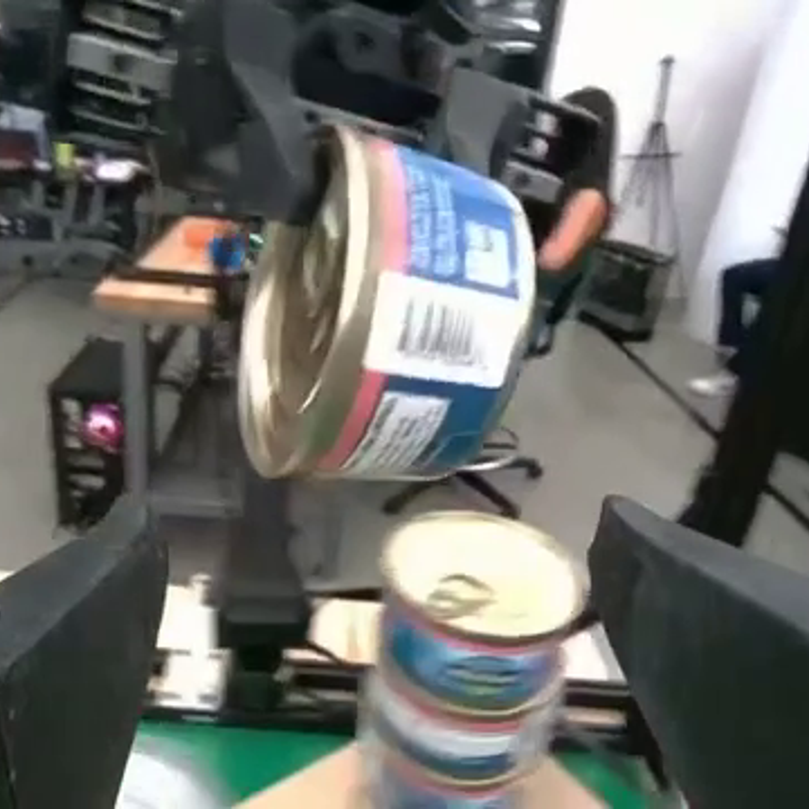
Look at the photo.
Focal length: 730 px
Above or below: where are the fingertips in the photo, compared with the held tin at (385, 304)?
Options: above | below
below
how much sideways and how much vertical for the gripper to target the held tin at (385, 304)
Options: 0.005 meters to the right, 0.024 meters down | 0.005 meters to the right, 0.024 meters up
0.005 meters to the right, 0.024 meters up
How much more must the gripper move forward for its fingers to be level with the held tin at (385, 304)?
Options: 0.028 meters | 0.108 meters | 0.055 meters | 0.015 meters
0.055 meters
